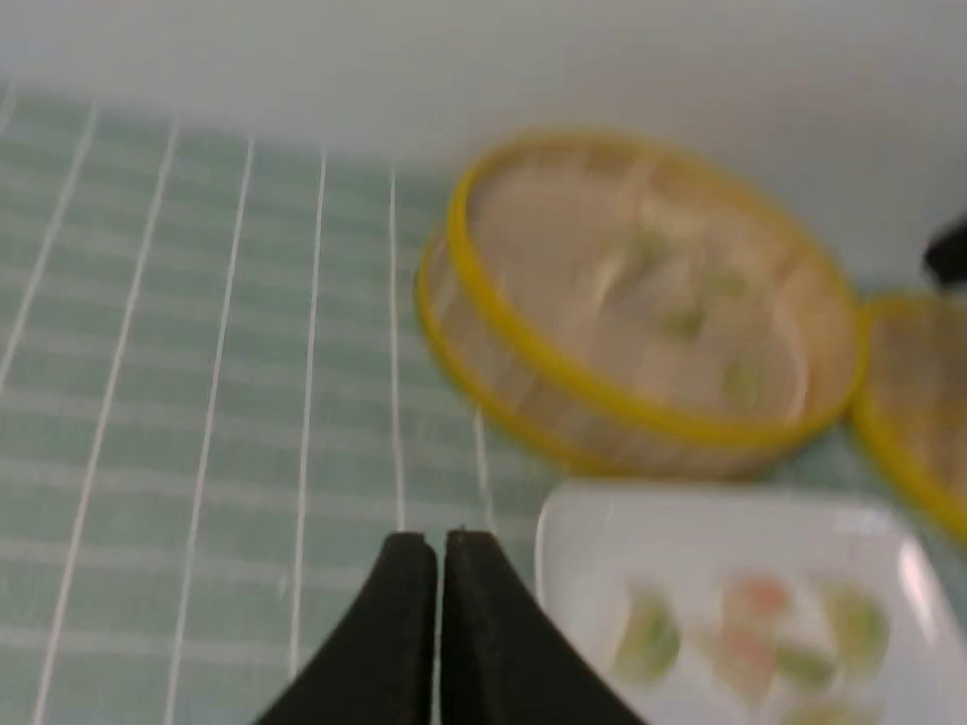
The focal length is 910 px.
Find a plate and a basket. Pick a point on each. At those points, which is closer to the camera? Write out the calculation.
Plate: pixel (750, 606), depth ≈ 47.7 cm
Basket: pixel (520, 284), depth ≈ 56.6 cm
Depths: 47.7 < 56.6
Closer to the camera: plate
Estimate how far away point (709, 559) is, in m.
0.488
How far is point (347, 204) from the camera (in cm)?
60.4
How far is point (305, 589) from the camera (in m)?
0.414
